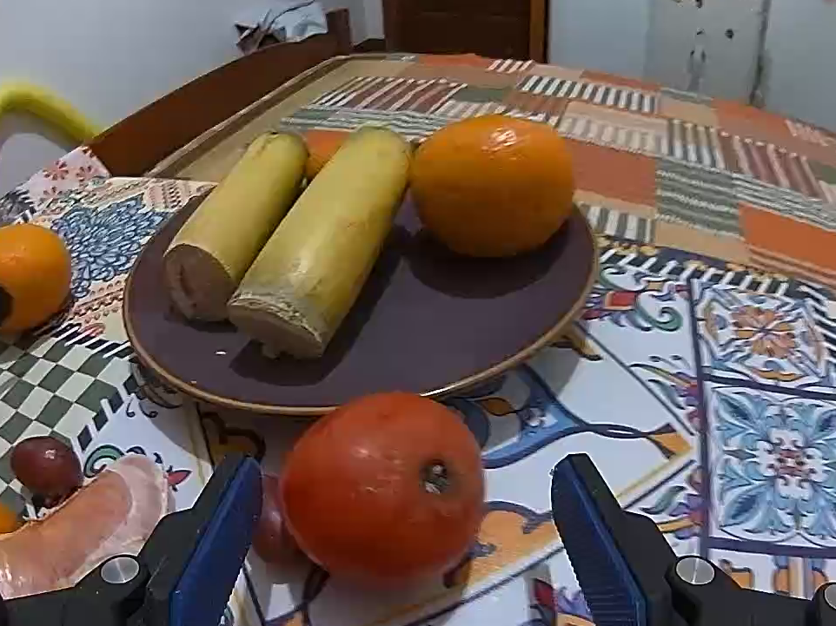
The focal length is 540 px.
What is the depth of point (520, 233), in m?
0.195
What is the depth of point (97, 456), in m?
0.166
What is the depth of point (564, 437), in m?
0.164
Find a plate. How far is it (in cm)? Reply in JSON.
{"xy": [435, 323], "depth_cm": 19.4}
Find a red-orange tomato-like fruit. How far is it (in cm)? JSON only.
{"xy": [382, 479], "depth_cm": 10.5}
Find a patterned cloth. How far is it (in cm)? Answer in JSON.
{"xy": [730, 181], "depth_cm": 67.9}
